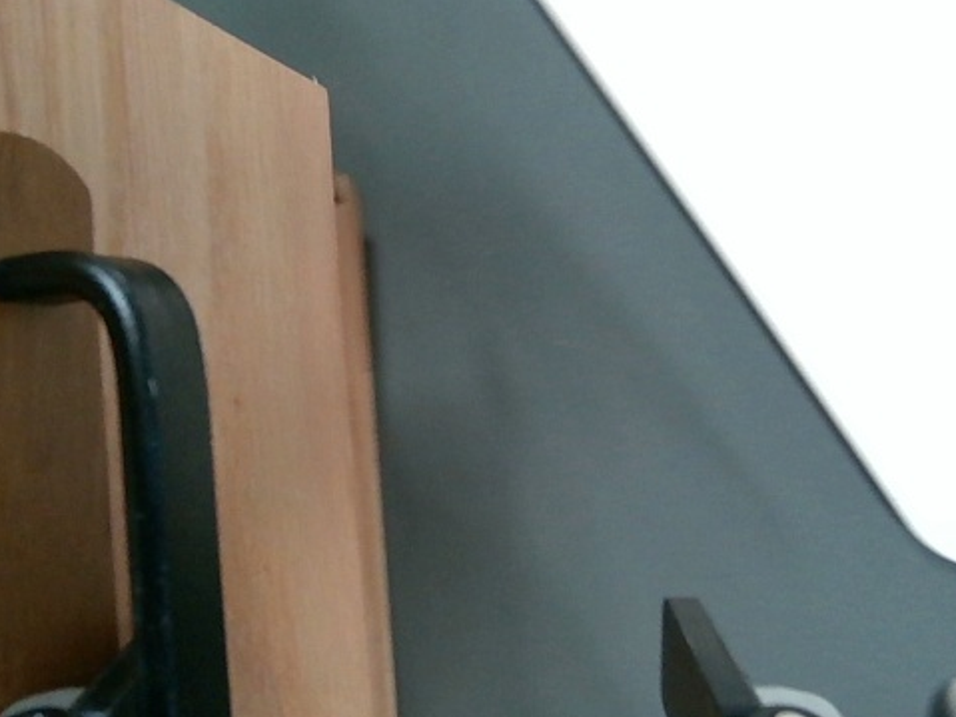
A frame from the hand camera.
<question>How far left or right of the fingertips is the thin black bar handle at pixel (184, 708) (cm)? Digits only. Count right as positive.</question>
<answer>-3.3</answer>
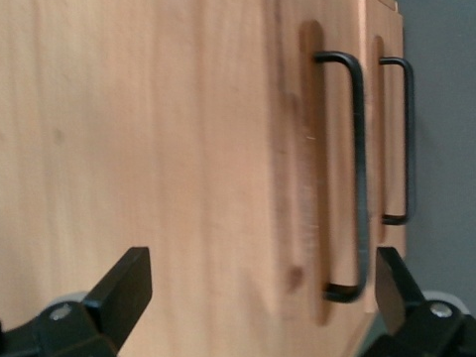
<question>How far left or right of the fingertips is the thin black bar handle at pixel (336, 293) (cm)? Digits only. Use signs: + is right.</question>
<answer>4.5</answer>
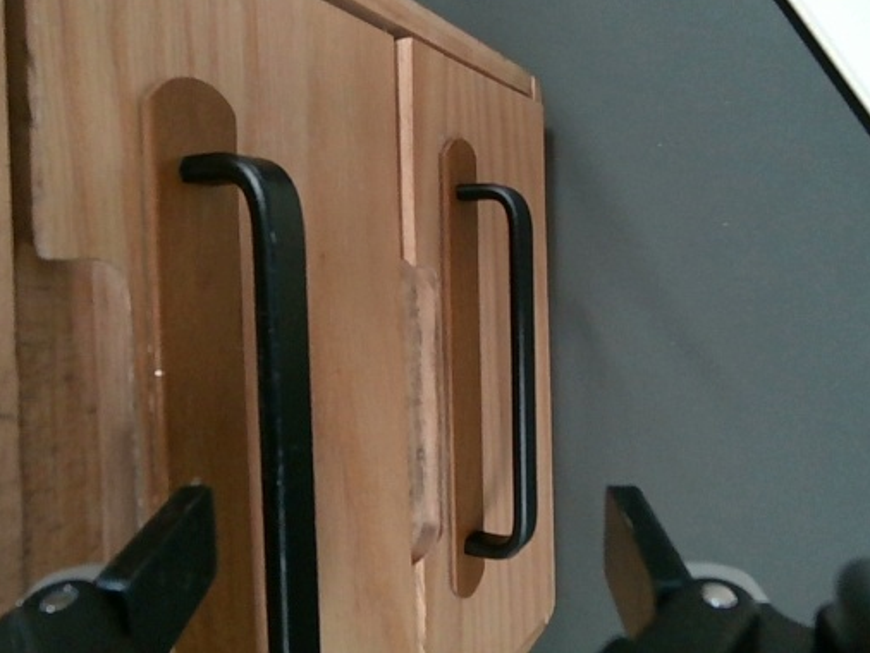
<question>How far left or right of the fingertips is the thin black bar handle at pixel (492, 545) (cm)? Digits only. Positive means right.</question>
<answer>3.1</answer>
